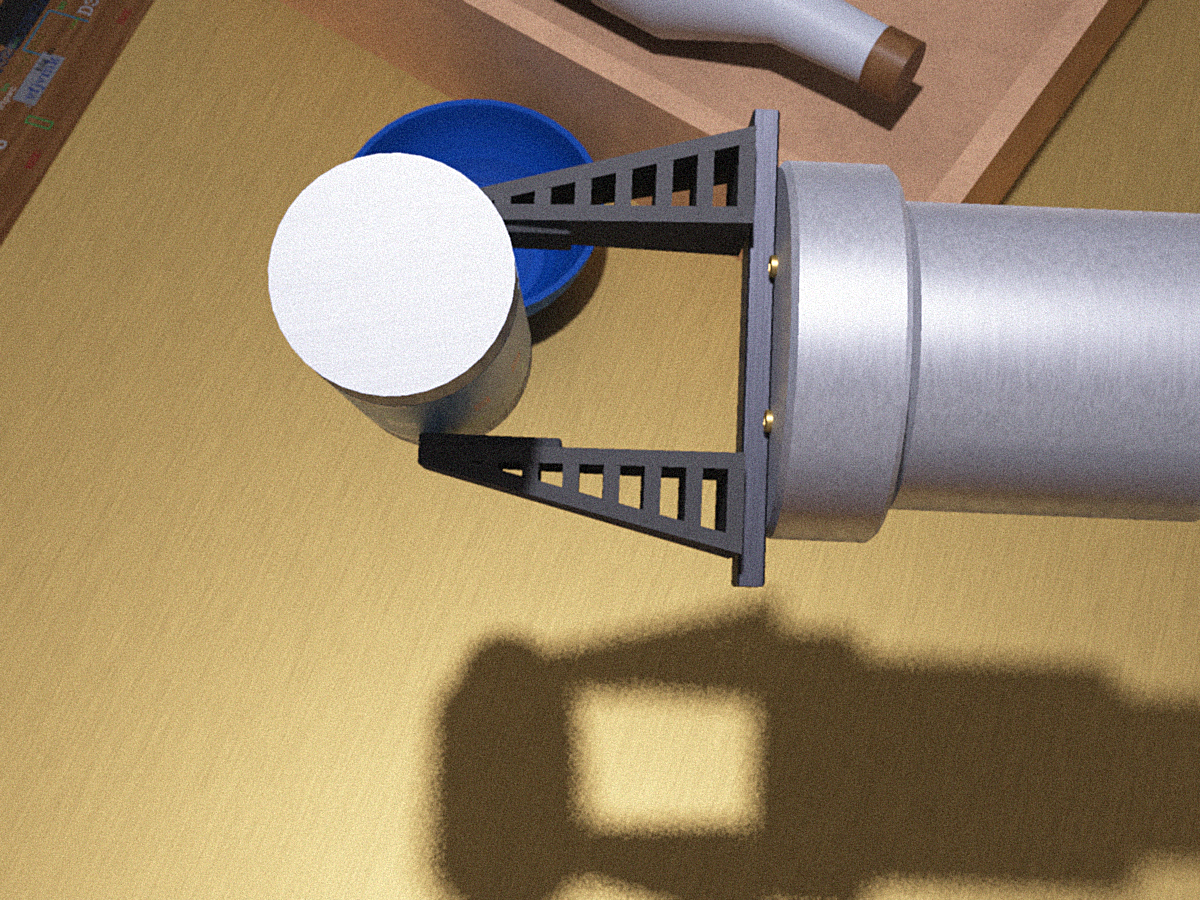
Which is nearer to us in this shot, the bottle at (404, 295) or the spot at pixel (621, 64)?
The bottle at (404, 295)

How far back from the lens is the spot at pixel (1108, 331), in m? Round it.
Around 0.33 m

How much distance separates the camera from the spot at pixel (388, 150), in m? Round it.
Around 0.73 m

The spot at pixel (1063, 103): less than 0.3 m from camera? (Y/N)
N

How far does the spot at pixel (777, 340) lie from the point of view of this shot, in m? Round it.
Around 0.35 m

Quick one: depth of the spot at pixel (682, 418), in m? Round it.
Around 0.71 m

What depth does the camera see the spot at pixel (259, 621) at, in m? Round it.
Around 0.67 m

